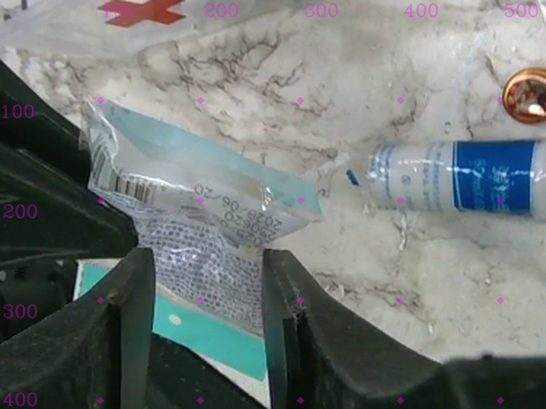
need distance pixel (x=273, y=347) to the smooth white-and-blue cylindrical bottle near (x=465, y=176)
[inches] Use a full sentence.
Pixel (x=273, y=347) and the smooth white-and-blue cylindrical bottle near (x=465, y=176) sit about 7.0 in from each other.
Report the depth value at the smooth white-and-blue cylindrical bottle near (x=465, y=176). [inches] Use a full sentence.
The scene depth at the smooth white-and-blue cylindrical bottle near (x=465, y=176) is 10.5 in.
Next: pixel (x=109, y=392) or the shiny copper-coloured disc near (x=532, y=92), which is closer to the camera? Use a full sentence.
Of pixel (x=109, y=392) and the shiny copper-coloured disc near (x=532, y=92), the one in front from the camera's view is pixel (x=109, y=392).
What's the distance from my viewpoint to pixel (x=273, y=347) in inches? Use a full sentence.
Along the camera's viewing axis, pixel (x=273, y=347) is 4.6 in out.
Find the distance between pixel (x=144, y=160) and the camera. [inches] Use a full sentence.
Pixel (x=144, y=160) sits 5.9 in from the camera.
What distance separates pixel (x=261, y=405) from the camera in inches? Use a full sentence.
Along the camera's viewing axis, pixel (x=261, y=405) is 14.9 in out.
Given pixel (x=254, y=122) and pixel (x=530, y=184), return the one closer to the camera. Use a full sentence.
Of pixel (x=254, y=122) and pixel (x=530, y=184), the one in front from the camera's view is pixel (x=530, y=184).
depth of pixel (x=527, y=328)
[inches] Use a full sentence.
Pixel (x=527, y=328) sits 11.2 in from the camera.
